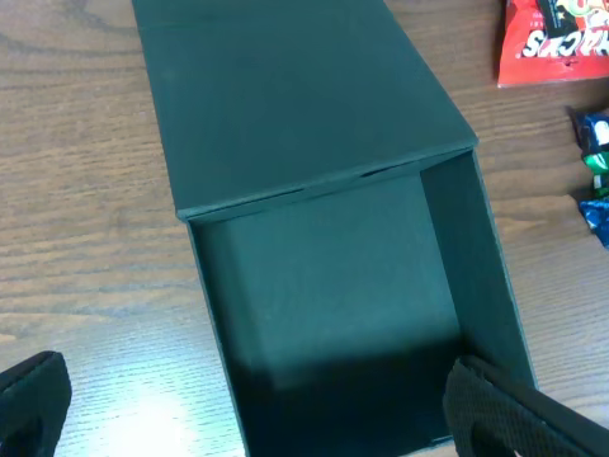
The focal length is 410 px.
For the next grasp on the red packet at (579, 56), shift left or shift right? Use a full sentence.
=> Aligning the TCP with the red packet at (579, 56) requires a shift to the right.
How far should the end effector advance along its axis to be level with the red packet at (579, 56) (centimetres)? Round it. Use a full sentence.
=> The forward distance from the fingertips along the gripper's axis to the red packet at (579, 56) is 31 centimetres.
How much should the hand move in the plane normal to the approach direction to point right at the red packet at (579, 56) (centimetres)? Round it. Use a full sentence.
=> The sideways and vertical offset from the gripper's axis to the red packet at (579, 56) is 28 centimetres to the right and 5 centimetres up.
